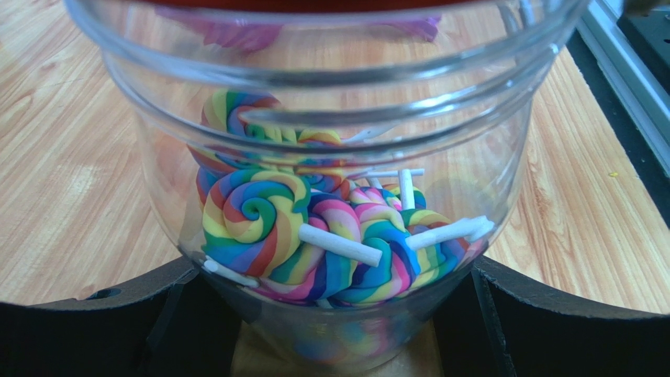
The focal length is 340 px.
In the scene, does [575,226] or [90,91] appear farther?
[90,91]

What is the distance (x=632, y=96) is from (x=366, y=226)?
0.941 feet

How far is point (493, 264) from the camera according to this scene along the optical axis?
10.0 centimetres

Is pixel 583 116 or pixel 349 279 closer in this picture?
pixel 349 279

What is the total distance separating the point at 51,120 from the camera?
0.20m

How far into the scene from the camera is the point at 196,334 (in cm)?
8.9

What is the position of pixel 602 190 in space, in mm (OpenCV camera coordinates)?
(138, 0, 177)

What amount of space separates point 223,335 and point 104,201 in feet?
0.34

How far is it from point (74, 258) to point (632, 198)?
271 millimetres

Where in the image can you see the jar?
(330, 118)

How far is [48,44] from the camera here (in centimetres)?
24.6

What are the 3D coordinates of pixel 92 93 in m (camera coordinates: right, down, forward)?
(-0.158, -0.063, 0.214)

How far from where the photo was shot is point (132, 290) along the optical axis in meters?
0.08

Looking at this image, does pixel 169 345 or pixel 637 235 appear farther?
pixel 637 235

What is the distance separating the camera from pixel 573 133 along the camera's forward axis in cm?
20.2

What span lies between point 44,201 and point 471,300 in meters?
0.20

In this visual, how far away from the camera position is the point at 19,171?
17.5cm

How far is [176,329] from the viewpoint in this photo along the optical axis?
7.8cm
